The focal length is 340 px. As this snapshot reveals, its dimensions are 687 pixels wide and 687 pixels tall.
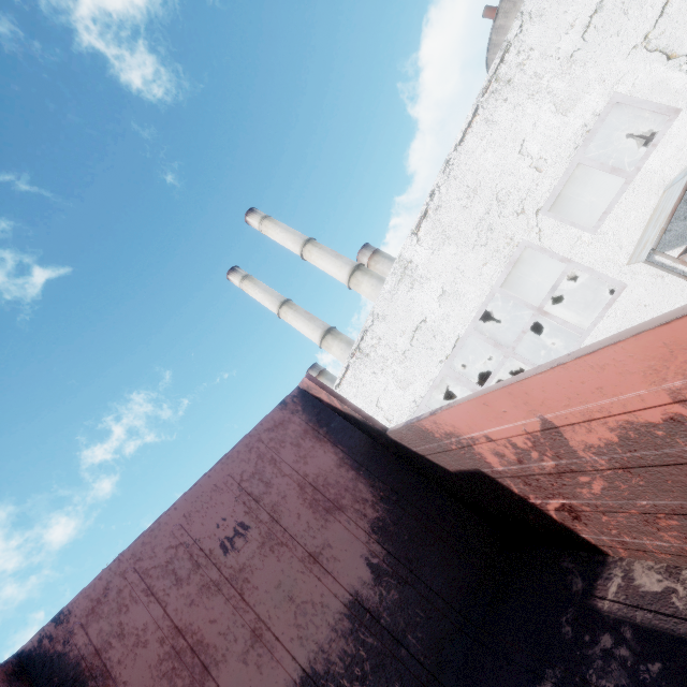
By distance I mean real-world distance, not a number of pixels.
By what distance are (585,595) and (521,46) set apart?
10808mm

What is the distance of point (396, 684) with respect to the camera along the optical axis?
2.39 metres

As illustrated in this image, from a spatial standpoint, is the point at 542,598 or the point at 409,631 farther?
the point at 409,631

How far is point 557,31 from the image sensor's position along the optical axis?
7.77 meters

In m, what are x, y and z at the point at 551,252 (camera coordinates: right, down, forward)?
(5.10, -2.23, 8.44)

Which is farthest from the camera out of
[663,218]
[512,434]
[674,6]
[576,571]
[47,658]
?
[674,6]

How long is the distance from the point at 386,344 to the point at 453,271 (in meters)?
2.94

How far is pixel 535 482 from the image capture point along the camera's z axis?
226cm

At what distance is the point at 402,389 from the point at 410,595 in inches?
323

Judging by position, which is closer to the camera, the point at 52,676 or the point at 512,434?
the point at 512,434

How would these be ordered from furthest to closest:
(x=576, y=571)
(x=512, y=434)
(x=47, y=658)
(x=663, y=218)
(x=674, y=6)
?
(x=674, y=6) > (x=663, y=218) > (x=47, y=658) > (x=576, y=571) > (x=512, y=434)

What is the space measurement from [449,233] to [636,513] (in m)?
8.69

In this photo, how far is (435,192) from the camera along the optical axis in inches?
374

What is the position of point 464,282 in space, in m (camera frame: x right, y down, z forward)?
(3.33, -1.67, 9.47)

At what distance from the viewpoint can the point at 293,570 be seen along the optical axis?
2.82 metres

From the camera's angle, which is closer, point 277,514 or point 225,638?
point 225,638

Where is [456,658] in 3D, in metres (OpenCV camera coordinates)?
(0.81, 2.25, 2.46)

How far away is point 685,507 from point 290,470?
9.15 feet

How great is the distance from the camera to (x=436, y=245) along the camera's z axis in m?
9.70

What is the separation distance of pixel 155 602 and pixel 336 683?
1.50 m

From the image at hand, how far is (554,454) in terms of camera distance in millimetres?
1984

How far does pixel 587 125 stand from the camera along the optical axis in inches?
305

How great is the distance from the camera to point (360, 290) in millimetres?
32156
